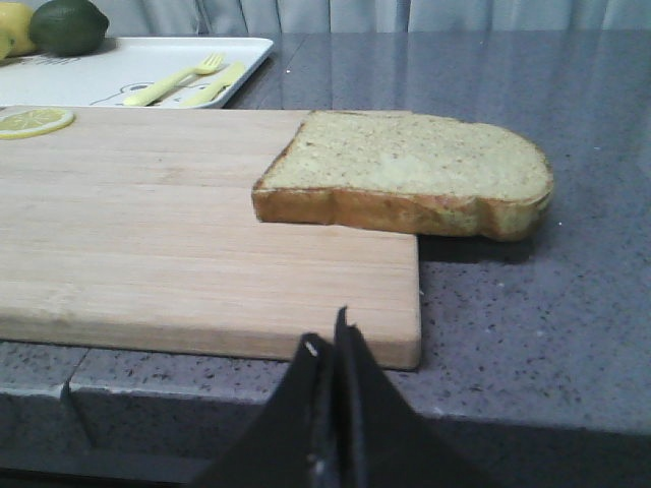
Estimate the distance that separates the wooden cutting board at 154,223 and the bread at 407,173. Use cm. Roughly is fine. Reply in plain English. They're about 13 cm apart.
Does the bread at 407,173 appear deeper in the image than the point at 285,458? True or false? True
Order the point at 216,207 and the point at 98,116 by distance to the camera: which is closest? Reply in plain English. The point at 216,207 is closer.
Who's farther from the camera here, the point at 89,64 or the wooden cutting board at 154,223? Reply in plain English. Farther: the point at 89,64
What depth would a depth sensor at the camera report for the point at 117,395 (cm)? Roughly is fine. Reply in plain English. It's about 18 cm away.
